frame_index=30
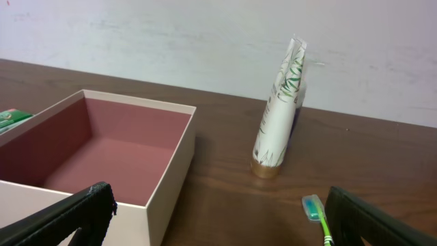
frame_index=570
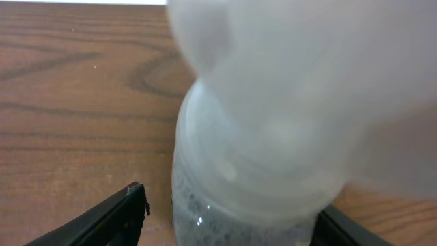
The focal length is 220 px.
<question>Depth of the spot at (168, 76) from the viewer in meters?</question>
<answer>From the lens, the spot at (168, 76) is about 0.198 m away.</answer>
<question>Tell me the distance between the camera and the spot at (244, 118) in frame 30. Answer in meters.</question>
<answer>The camera is separated from the spot at (244, 118) in frame 30 by 0.507 m.</answer>
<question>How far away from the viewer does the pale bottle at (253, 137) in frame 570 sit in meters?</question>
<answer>The estimated depth of the pale bottle at (253, 137) in frame 570 from the camera is 0.158 m.</answer>
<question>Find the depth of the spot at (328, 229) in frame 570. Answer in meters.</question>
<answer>The camera is separated from the spot at (328, 229) in frame 570 by 0.064 m.</answer>
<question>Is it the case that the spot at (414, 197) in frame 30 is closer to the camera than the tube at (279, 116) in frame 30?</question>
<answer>no</answer>
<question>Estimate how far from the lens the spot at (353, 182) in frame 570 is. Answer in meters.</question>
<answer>The spot at (353, 182) in frame 570 sits 0.173 m from the camera.</answer>
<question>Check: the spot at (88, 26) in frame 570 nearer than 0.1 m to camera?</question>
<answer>no</answer>
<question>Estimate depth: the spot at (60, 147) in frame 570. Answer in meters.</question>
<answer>From the lens, the spot at (60, 147) in frame 570 is about 0.167 m away.</answer>
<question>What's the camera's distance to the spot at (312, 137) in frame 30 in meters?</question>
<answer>The spot at (312, 137) in frame 30 is at a depth of 0.470 m.</answer>
